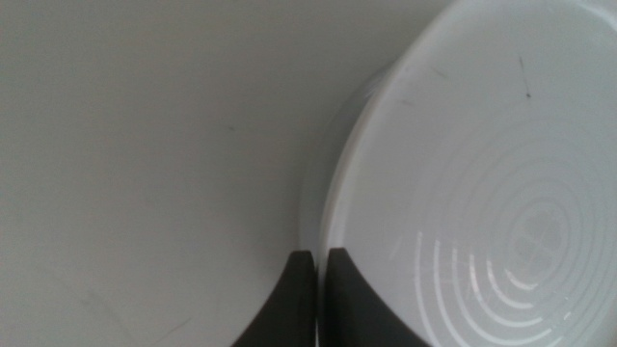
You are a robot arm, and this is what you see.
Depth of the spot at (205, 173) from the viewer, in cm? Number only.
21.7
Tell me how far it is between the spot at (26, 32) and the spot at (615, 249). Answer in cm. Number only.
25.2
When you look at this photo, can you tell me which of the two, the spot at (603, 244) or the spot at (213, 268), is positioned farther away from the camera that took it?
spot at (213, 268)
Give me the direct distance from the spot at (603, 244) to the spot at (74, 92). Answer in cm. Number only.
22.1
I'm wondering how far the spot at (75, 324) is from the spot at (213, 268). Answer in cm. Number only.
6.5
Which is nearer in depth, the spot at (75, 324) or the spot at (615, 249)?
spot at (615, 249)
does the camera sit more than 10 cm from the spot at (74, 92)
yes
